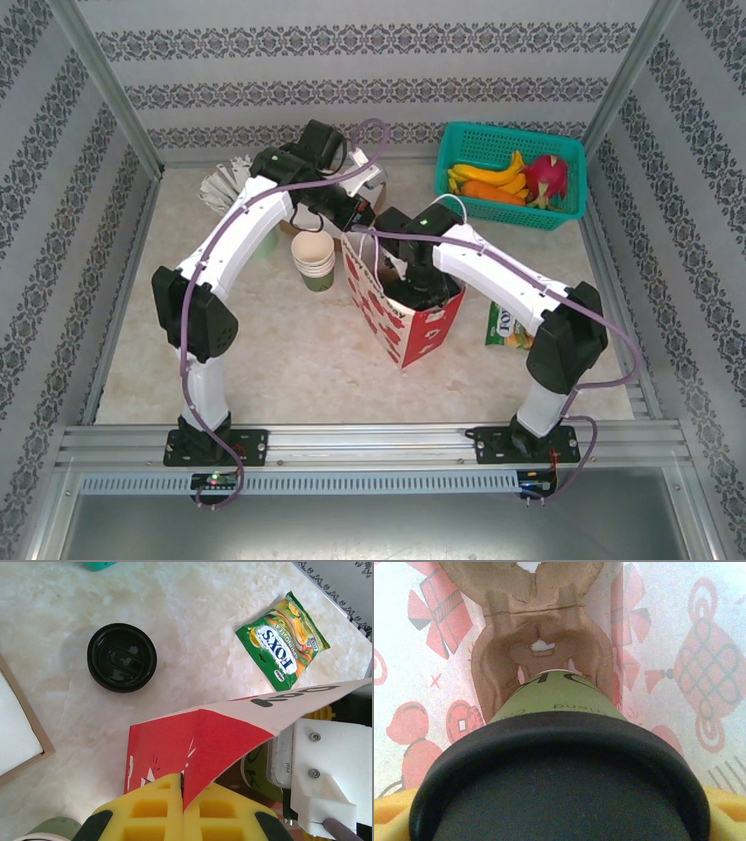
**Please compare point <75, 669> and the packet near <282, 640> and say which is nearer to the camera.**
Point <75, 669>, by the look of it.

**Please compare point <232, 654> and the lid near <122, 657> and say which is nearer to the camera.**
The lid near <122, 657>, by the look of it.

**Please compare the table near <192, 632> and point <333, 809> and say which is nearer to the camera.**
Point <333, 809>, by the look of it.

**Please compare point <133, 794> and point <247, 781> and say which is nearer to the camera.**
Point <133, 794>, by the look of it.

